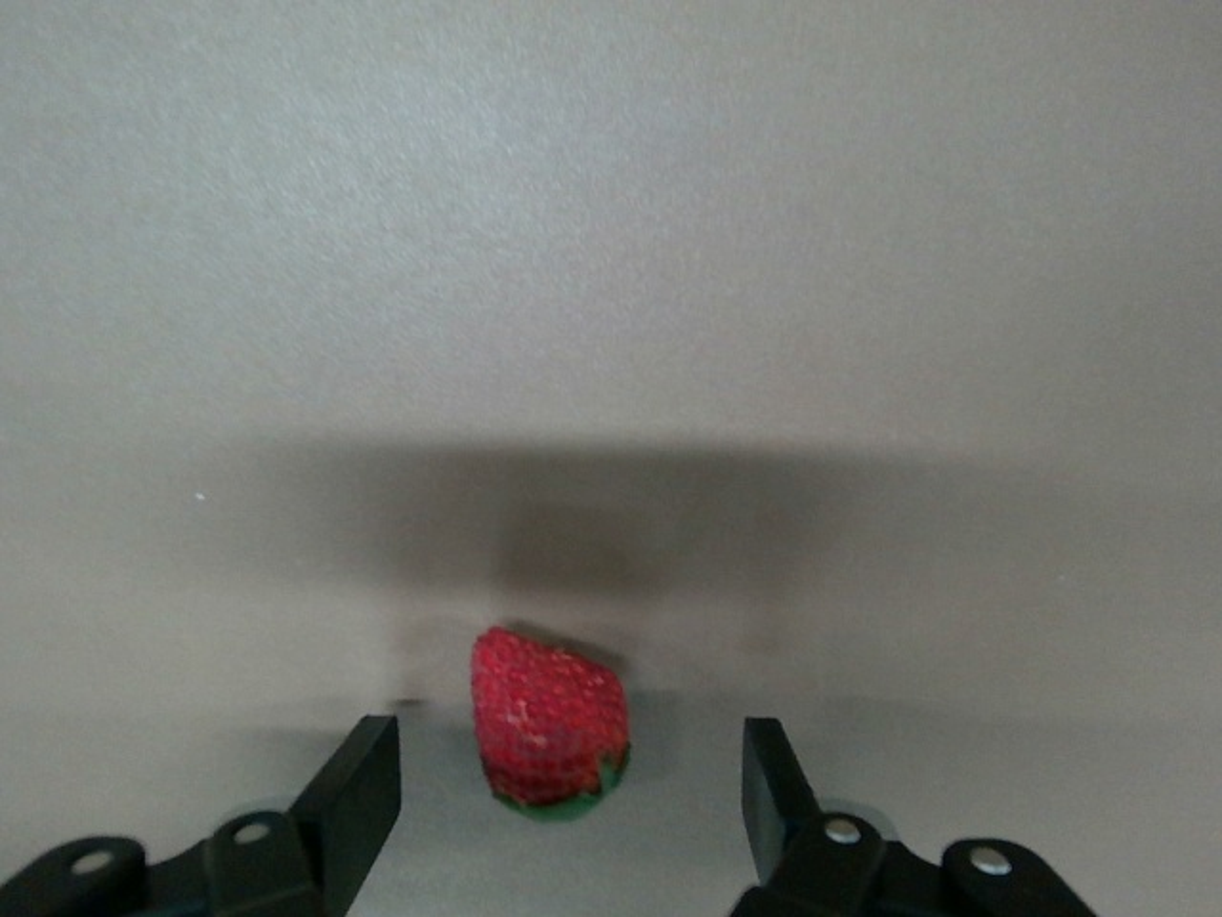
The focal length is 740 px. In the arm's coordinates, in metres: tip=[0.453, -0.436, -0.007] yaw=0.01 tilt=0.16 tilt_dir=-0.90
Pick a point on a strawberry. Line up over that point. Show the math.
Strawberry: at (550, 717)
Spot straight below the gripper: (570, 746)
Gap right in the picture ≈ -0.004 m
Gap up in the picture ≈ 0.022 m
Picture right, in the arm's axes = (cos(yaw), sin(yaw)) = (cos(0.01), sin(0.01)) = (1.000, 0.010)
Picture up, in the arm's axes = (-sin(yaw), cos(yaw)) = (-0.010, 1.000)
Move = gap right * picture right + gap up * picture up = -0.004 * (1.000, 0.010) + 0.022 * (-0.010, 1.000) = (-0.004, 0.022) m
Goal = tip + move = (0.453, -0.436) + (-0.004, 0.022) = (0.449, -0.414) m
Distance to move = sqrt((-0.004)^2 + 0.022^2) = 0.022 m
Lined up before moving (within 0.02 m)? 0.022 >= 0.02, so no
